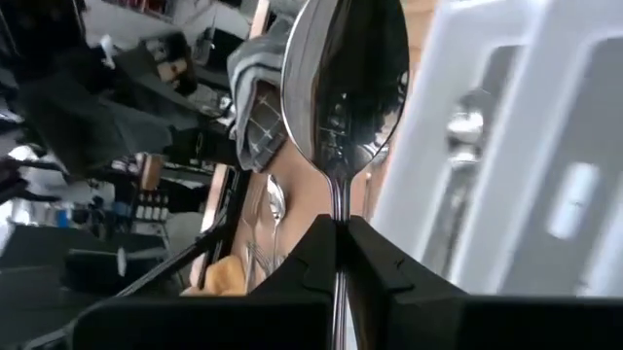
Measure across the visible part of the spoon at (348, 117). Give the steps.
True span: about 3.6 cm
Edges: (284, 117), (399, 117)
Span in the image = 399 - 284 = 115 px
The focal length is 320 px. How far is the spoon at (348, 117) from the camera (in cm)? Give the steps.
Distance = focal length * true span / span in the image = 320 * 3.6 / 115 = 10.0 cm
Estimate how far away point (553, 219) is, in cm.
17.7
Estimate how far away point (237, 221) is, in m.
0.554
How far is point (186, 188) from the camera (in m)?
1.991
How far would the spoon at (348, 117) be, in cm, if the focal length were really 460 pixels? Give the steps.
Distance = focal length * true span / span in the image = 460 * 3.6 / 115 = 14.4 cm
